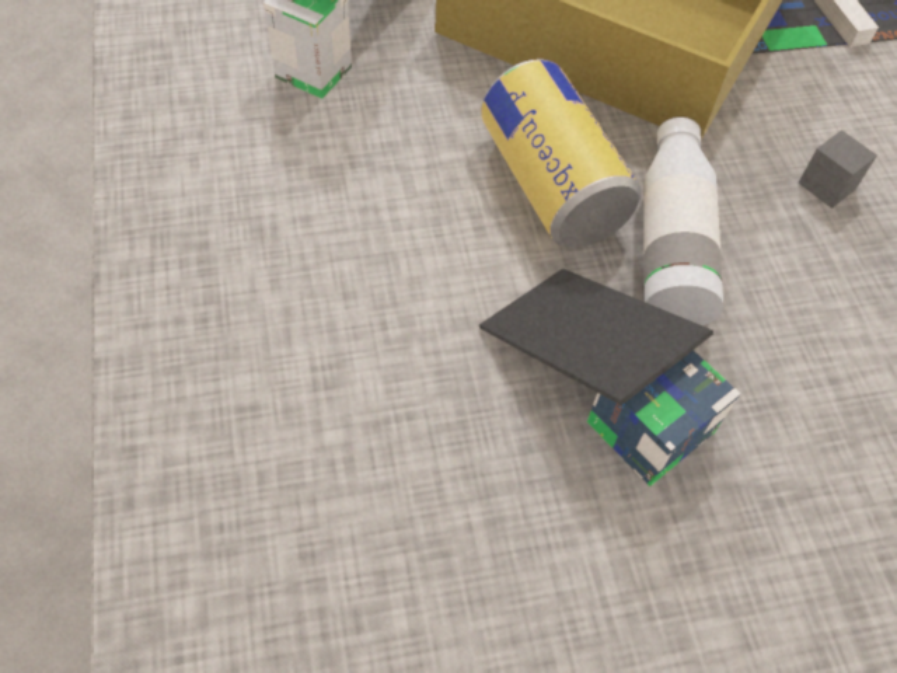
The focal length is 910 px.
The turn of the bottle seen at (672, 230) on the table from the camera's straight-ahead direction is 3 deg.
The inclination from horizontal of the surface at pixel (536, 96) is 15 deg.
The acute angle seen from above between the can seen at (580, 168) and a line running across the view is 67 deg.
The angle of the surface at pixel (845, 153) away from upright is 90 deg.
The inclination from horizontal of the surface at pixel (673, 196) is 26 deg.
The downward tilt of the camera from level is 58 deg.
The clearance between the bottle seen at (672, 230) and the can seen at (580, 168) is 0.6 centimeters.
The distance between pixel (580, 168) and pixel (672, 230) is 7.0 centimeters.
